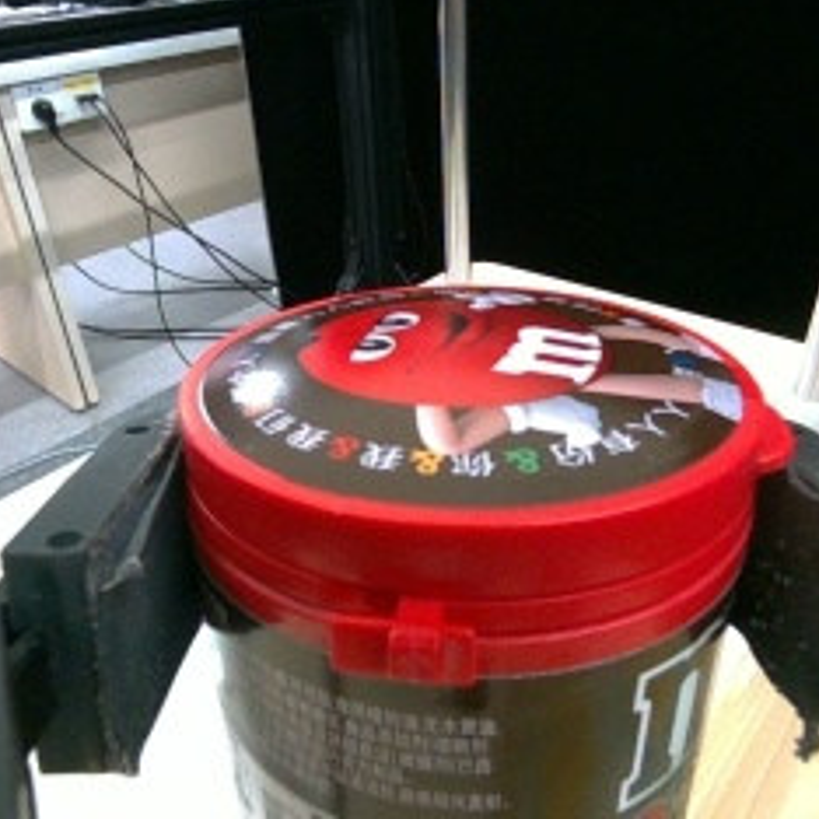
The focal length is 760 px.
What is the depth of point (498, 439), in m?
0.074
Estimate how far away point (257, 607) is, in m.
0.073
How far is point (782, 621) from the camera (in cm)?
8.3
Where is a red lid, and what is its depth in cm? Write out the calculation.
Position in the image: (481, 453)
Endpoints: (189, 467), (756, 475)
Size in the image = sqrt((756 - 189)**2 + (475 - 467)**2) = 567 px
True size ~ 5.6 cm
Depth = focal length * true size / size in the image = 760 * 5.6 / 567 = 7.5 cm
